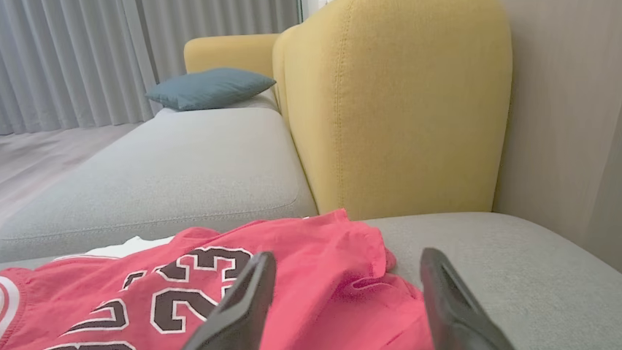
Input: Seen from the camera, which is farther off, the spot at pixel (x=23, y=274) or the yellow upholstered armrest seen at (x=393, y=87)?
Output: The yellow upholstered armrest seen at (x=393, y=87)
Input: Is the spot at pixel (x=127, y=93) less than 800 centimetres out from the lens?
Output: Yes
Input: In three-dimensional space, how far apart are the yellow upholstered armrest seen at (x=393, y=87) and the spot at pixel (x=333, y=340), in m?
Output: 0.392 metres
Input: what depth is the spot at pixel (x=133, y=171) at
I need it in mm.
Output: 772 millimetres
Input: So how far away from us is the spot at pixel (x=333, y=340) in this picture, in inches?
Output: 9.6 inches
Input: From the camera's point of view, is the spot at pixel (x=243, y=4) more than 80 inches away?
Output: Yes
